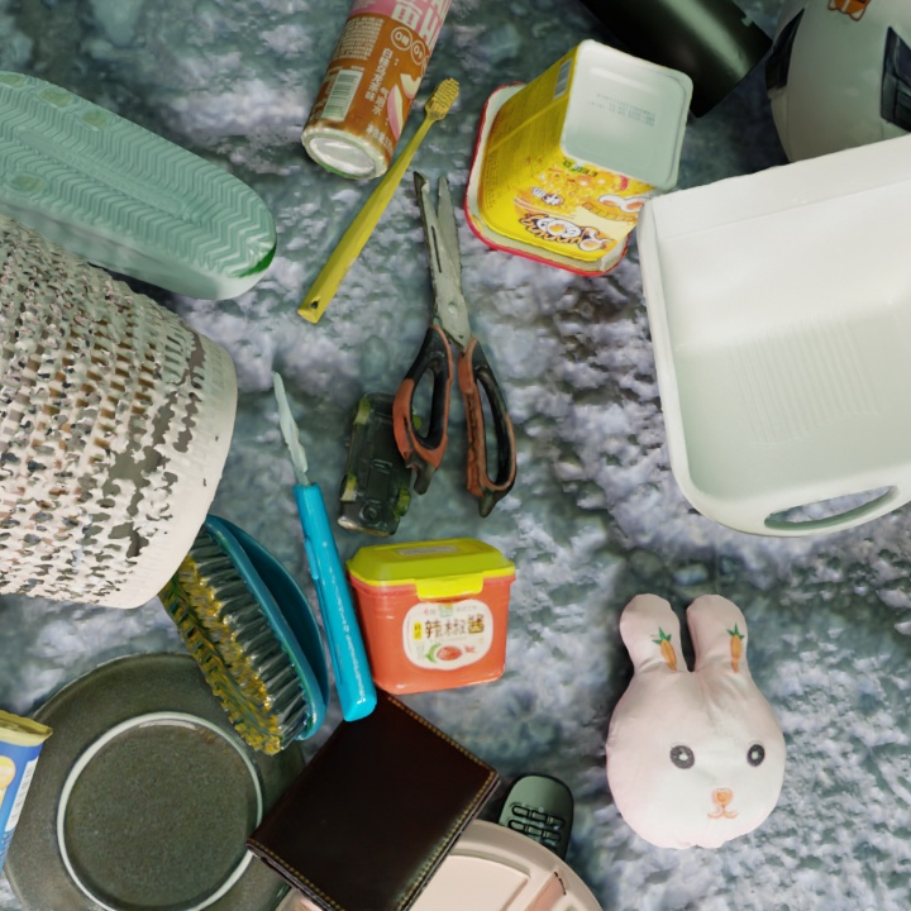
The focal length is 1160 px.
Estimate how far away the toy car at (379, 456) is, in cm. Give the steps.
Edge pixels: (391, 395), (367, 534)
Physical size across the view ≈ 8.6 cm
Apparent size = √((391 - 367)² + (534 - 395)²) = 141 px
Depth = focal length × physical size / apparent size = 1160 × 8.6 / 141 = 70.8 cm
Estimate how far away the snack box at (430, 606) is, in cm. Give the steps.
Edge pixels: (347, 571), (515, 571)
Physical size across the view ≈ 10.0 cm
Apparent size = 515 - 347 = 168 px
Depth = focal length × physical size / apparent size = 1160 × 10.0 / 168 = 69.0 cm
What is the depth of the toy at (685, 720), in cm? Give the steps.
Edge pixels: (704, 594), (704, 848)
Physical size across the view ≈ 16.1 cm
Apparent size = 848 - 594 = 254 px
Depth = focal length × physical size / apparent size = 1160 × 16.1 / 254 = 73.5 cm
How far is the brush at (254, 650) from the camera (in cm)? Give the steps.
Edge pixels: (196, 536), (313, 735)
Physical size across the view ≈ 13.3 cm
Apparent size = √((313 - 196)² + (735 - 536)²) = 231 px
Depth = focal length × physical size / apparent size = 1160 × 13.3 / 231 = 66.8 cm
